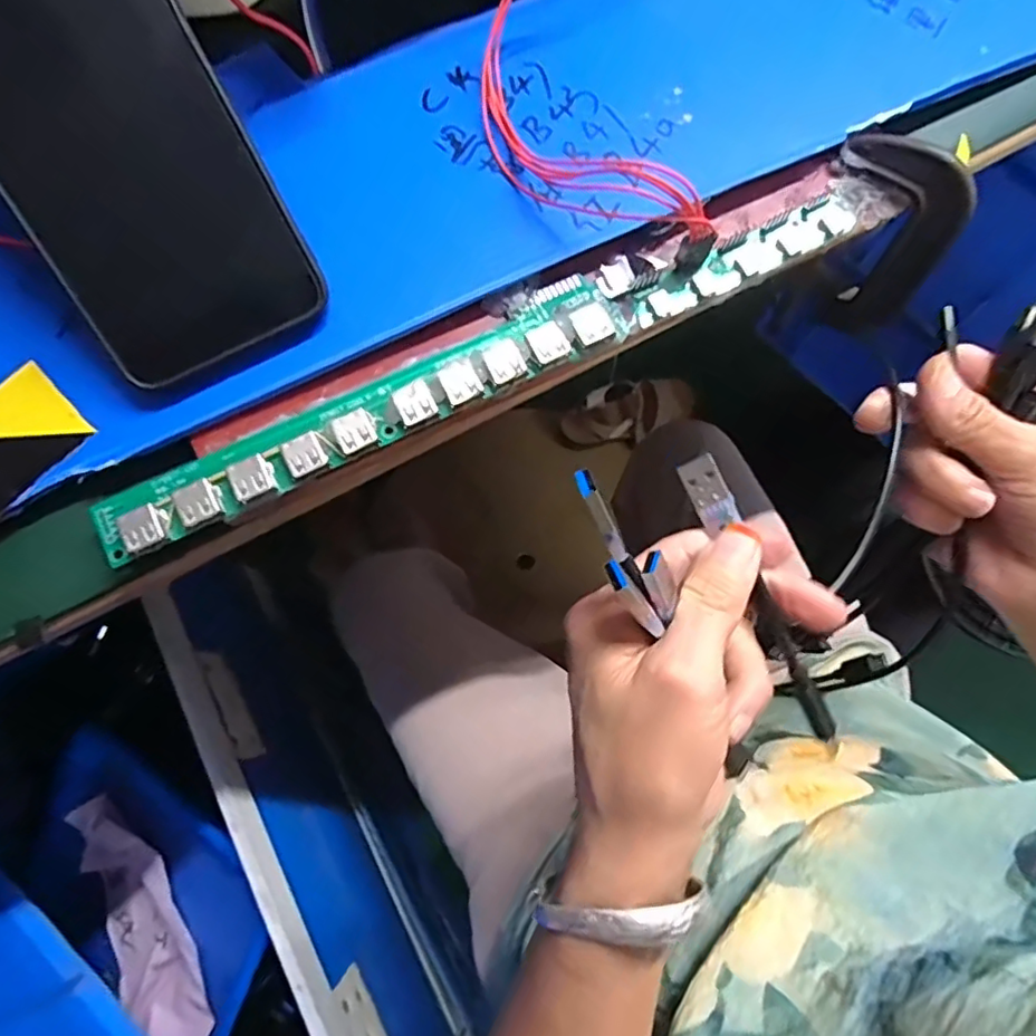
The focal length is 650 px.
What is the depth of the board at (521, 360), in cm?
24.1
